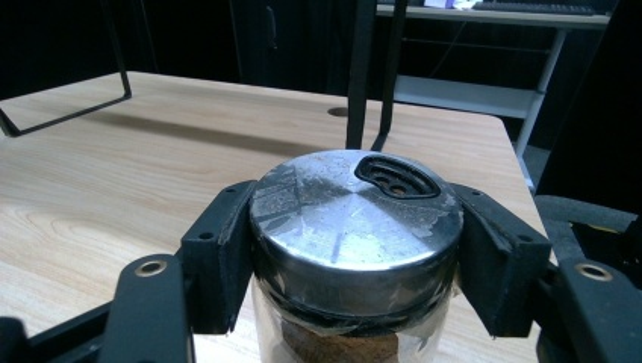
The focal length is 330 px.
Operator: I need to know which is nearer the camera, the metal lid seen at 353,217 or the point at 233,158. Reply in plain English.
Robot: Looking at the metal lid seen at 353,217 and the point at 233,158, what sits nearer the lens is the metal lid seen at 353,217.
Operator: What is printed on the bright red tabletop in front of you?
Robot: The tabletop isn't bright red; it's a light wood colour.
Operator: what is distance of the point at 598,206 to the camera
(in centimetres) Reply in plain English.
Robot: Looking through the camera, the point at 598,206 is about 141.1 centimetres away.
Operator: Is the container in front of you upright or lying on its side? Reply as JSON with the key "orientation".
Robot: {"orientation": "upright"}
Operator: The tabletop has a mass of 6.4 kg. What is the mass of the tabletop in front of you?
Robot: 6.4 kg
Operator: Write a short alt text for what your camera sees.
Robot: A black robotic gripper holds a clear container with a shiny metal lid over a wooden table.
